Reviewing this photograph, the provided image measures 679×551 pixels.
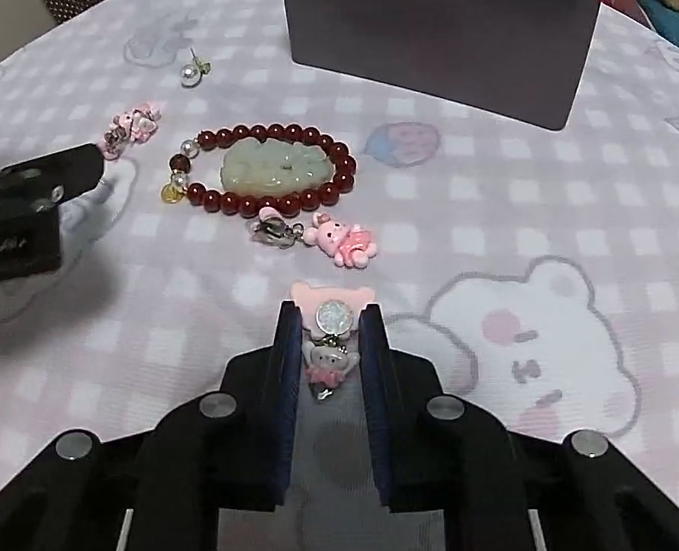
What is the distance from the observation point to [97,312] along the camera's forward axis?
6.00 inches

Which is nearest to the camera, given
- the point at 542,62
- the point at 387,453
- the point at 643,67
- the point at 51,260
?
the point at 387,453

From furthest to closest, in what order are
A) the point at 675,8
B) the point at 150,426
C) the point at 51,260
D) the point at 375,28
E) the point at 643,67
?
the point at 675,8 → the point at 643,67 → the point at 375,28 → the point at 150,426 → the point at 51,260

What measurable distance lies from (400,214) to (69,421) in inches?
5.35

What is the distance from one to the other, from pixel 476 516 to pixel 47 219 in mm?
118

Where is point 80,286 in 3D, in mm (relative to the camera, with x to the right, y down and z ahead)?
(-97, 7, 159)

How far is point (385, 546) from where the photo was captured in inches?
4.38

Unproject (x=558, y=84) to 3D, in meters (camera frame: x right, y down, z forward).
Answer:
(0.092, -0.076, 0.168)

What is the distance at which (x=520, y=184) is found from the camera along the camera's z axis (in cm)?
17.3

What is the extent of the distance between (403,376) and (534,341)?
6.6 centimetres

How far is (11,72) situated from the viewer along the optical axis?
0.250m

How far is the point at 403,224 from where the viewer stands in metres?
0.166

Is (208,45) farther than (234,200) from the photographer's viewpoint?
Yes

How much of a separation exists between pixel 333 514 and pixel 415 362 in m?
0.054

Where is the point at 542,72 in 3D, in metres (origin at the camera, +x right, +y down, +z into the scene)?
(0.084, -0.080, 0.167)

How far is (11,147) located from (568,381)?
0.911ft

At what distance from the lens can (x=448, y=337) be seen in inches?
5.62

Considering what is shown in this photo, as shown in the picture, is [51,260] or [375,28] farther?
[375,28]

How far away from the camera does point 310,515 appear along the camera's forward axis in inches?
4.60

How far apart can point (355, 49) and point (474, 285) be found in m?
0.125

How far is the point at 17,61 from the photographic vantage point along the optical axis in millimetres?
258

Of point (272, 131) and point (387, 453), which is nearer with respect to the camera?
point (387, 453)

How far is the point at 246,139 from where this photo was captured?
18.6cm
